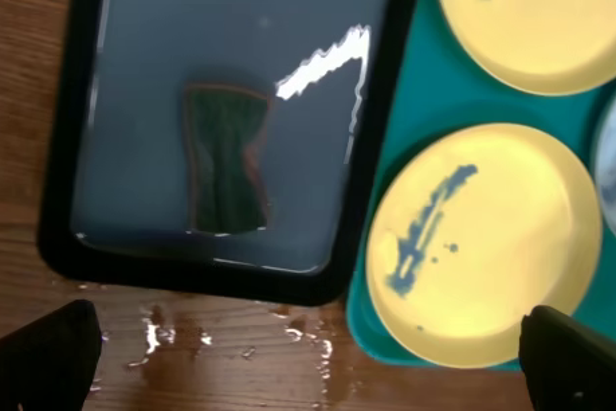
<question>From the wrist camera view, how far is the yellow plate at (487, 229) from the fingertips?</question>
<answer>about 27.4 centimetres</answer>
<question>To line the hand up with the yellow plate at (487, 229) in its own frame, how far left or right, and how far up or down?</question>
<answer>right by 13.5 centimetres, then down by 11.4 centimetres</answer>
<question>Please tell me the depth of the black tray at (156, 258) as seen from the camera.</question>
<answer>about 29.2 centimetres</answer>
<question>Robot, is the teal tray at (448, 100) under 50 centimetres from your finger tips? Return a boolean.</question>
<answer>true</answer>
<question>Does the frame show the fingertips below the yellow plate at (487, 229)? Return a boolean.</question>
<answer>true</answer>
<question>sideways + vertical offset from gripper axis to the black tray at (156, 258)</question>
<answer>left by 10.4 centimetres, then down by 10.9 centimetres</answer>
